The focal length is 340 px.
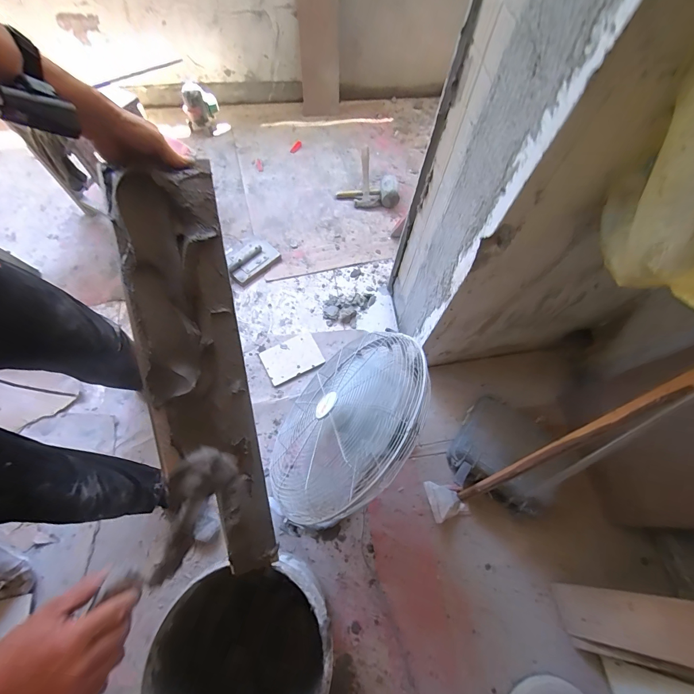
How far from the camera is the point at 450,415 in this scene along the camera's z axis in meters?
1.103

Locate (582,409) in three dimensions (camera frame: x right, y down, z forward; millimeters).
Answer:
(732, 193, 1042)

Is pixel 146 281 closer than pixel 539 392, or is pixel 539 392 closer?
pixel 146 281

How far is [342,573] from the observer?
2.934 feet

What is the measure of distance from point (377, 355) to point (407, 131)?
1.238m

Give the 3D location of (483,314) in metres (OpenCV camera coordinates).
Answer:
(0.352, -0.084, 0.867)

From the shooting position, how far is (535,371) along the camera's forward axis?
1.142 meters

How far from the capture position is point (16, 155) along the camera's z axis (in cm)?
129.2

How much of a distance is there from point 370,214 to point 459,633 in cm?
139.1

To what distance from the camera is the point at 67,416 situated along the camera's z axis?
3.291ft

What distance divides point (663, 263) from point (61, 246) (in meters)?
1.651

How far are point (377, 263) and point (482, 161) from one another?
729 millimetres

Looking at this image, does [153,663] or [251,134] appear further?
[251,134]

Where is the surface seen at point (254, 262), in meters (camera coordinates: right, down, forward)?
(-0.342, -0.311, 1.240)

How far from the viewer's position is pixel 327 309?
47.66 inches

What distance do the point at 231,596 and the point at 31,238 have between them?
4.570 ft

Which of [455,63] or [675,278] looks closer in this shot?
[675,278]

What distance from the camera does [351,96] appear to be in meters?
1.673

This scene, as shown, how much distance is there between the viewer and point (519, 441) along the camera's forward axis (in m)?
0.971

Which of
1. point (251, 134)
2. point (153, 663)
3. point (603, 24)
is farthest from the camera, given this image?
point (251, 134)

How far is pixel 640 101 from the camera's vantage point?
1.342 feet

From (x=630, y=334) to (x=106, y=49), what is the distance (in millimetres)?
2111

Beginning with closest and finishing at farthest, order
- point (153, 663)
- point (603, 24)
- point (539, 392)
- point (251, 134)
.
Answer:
1. point (603, 24)
2. point (153, 663)
3. point (539, 392)
4. point (251, 134)
